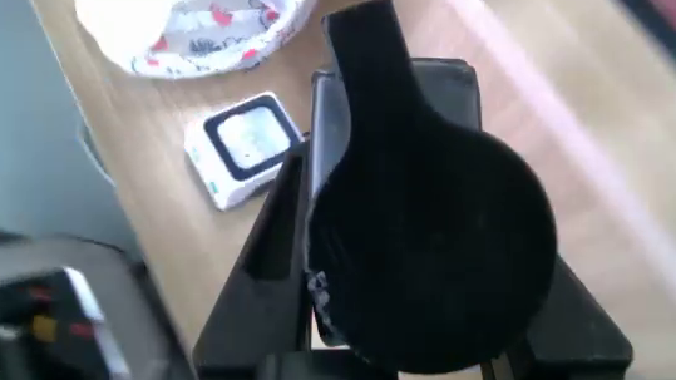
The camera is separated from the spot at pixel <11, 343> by 805 millimetres.
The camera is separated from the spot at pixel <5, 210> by 1036 millimetres.
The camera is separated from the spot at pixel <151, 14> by 481 millimetres.
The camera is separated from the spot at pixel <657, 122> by 385 millimetres.
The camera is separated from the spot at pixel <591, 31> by 412 millimetres.
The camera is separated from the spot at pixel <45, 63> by 1221 millimetres.
